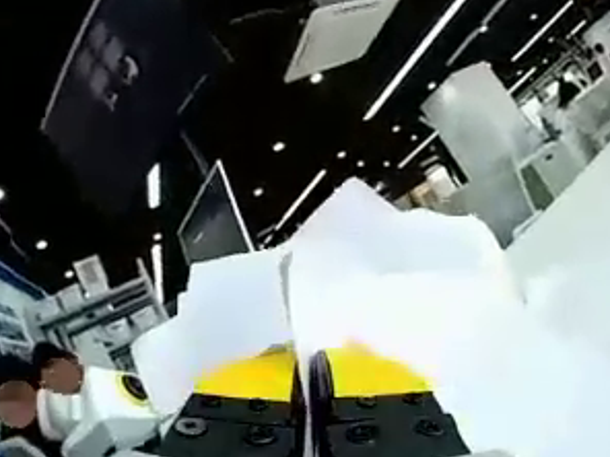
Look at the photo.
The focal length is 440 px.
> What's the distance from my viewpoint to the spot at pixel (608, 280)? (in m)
0.288 metres
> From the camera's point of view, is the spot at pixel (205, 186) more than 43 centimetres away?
Yes
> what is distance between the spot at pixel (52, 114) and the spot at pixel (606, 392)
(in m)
1.191 metres
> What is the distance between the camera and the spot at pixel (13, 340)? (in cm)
317.8 centimetres
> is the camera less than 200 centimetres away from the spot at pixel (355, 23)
No
